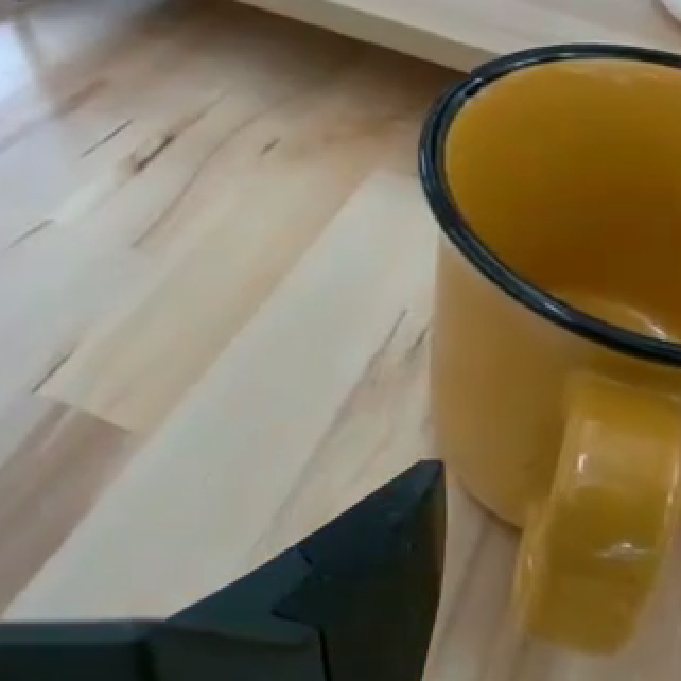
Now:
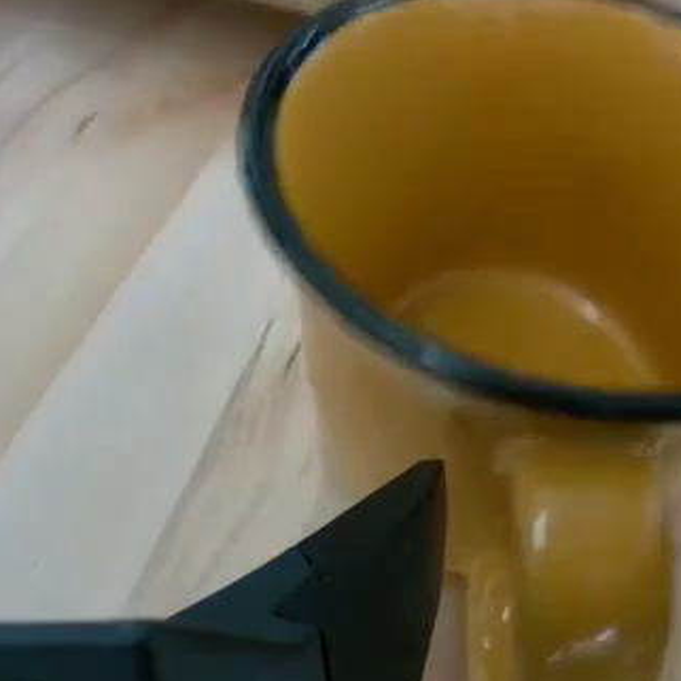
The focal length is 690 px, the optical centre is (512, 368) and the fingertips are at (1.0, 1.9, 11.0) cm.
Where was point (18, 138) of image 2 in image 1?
[219, 154]
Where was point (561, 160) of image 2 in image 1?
[658, 197]
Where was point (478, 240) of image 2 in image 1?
[582, 258]
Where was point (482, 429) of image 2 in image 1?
[557, 357]
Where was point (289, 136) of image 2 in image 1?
[455, 151]
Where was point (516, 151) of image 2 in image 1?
[621, 187]
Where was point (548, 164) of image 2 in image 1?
[647, 200]
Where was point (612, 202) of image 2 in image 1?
out of view
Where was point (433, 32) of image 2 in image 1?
[568, 86]
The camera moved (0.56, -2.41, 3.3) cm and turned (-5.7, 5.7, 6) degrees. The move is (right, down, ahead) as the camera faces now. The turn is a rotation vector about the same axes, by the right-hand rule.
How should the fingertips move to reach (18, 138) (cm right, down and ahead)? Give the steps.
Match in image 1: (219, 154)
Lens distortion: small
Corrected for the turn = (219, 154) rotated by (5.7, -5.7, -6) degrees = (95, 102)
Disparity in x = 95 - 18 = 77 px
Pixels from centre = 95 - 512 = -417 px
Depth = (focal length * move right - pixels from centre * move ahead) / disparity = (690 * 0.56 - (-417) * 3.3) / 77 = (386.4 - (-1376.1)) / 77 = 1762.5 / 77 = 22.9 cm
Right of the camera ~ -16.6 cm
Down from the camera ~ -7.7 cm
From the fingertips = (right, down, depth) - fingertips = (-16.6, -7.7, 22.9) - (1.0, 1.9, 11.0) = (-17.6, -9.6, 11.9) cm
Would the fingertips close on that exact spot? no
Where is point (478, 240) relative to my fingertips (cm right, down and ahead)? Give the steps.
Match in image 1: (582, 258)
Lens distortion: small
Corrected for the turn = (582, 258) rotated by (5.7, -5.7, -6) degrees = (498, 184)
Disparity in y = 184 - 240 = -56 px
Pixels from centre = 184 - 368 = -184 px
Depth = (focal length * move down - pixels from centre * move ahead) / disparity = (690 * (-2.41) - (-184) * 3.3) / (-56) = (-1662.9 - (-607.2)) / (-56) = -1055.7 / (-56) = 18.9 cm
Right of the camera = (x - centre x) * depth / focal length = (478 - 512) * 18.9 / 690 = -0.9 cm
Down from the camera = (y - centre y) * depth / focal length = (240 - 368) * 18.9 / 690 = -3.5 cm
From the fingertips = (right, down, depth) - fingertips = (-0.9, -3.5, 18.9) - (1.0, 1.9, 11.0) = (-1.9, -5.4, 7.9) cm
Would the fingertips close on that exact spot? no
